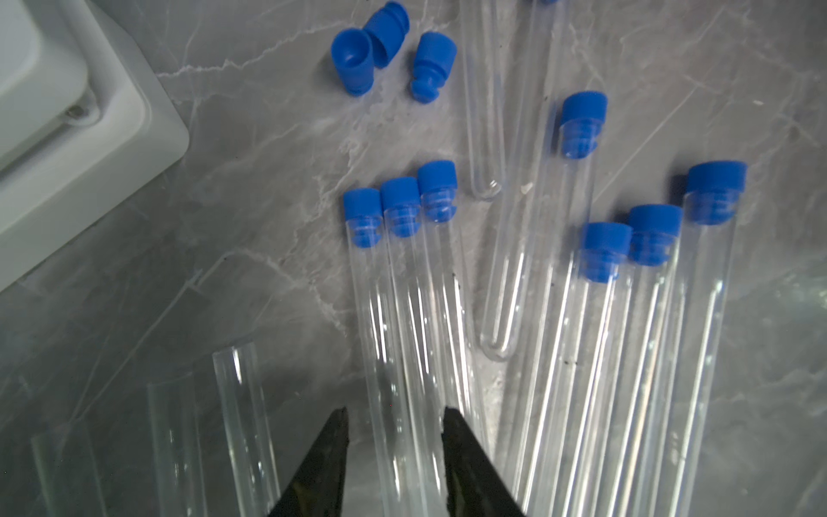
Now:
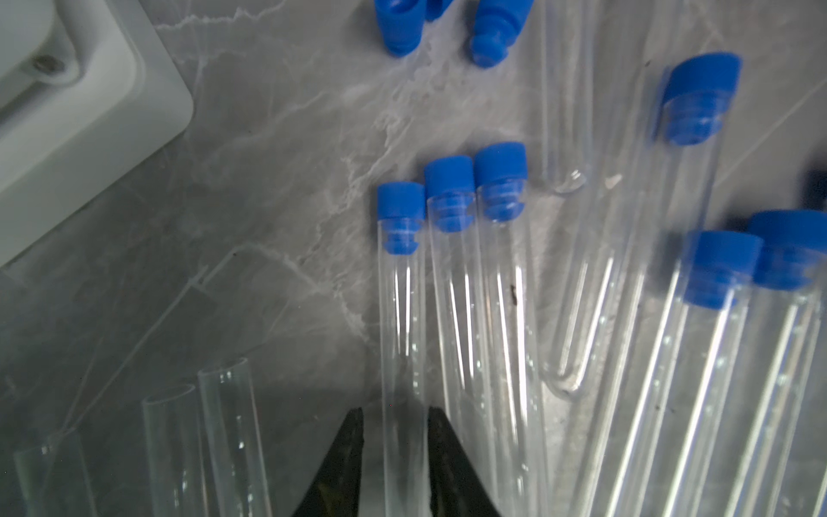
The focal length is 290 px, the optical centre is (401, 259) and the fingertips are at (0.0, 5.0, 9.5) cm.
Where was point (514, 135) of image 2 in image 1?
[449, 155]
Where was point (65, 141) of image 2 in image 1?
[85, 169]
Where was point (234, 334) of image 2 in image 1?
[225, 326]
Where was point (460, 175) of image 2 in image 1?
[406, 187]
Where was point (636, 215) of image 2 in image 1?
[544, 214]
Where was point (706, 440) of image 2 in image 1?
[606, 390]
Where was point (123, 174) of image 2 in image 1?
[129, 195]
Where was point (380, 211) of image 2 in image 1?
[347, 213]
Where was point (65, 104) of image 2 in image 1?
[86, 139]
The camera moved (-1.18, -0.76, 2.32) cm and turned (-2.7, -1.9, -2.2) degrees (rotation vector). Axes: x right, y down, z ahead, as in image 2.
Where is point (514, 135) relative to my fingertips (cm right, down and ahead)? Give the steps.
Match in image 1: (449, 155)
Lens distortion: small
With the camera's turn undone = (449, 155) rotated by (2.7, 1.9, 2.2) degrees = (464, 141)
Disparity in x = 464 - 514 = -50 px
Pixels from centre = 464 - 401 = 63 px
Depth = (focal length * move right - pixels from centre * move ahead) / disparity = (290 * (-1.18) - 63 * 2.32) / (-50) = (-342.2 - 146.16) / (-50) = -488.36 / (-50) = 9.8 cm
Right of the camera ~ 3.8 cm
Down from the camera ~ -3.9 cm
Offset = (right, down, depth) - fingertips = (3.8, -3.9, 9.8) - (0.0, 5.0, 9.5) = (3.8, -8.9, 0.3) cm
Between the fingers? no
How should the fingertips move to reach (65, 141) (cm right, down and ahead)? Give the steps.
Match in image 1: (85, 169)
Lens distortion: small
With the camera's turn undone = (85, 169) rotated by (2.7, 1.9, 2.2) degrees = (104, 145)
Disparity in x = 104 - 65 = 39 px
Pixels from centre = 104 - 401 = -297 px
Depth = (focal length * move right - pixels from centre * move ahead) / disparity = (290 * (-1.18) - (-297) * 2.32) / 39 = (-342.2 - (-689.04)) / 39 = 346.84 / 39 = 8.9 cm
Right of the camera ~ -10.4 cm
Down from the camera ~ -3.5 cm
Offset = (right, down, depth) - fingertips = (-10.4, -3.5, 8.9) - (0.0, 5.0, 9.5) = (-10.4, -8.5, -0.6) cm
Between the fingers? no
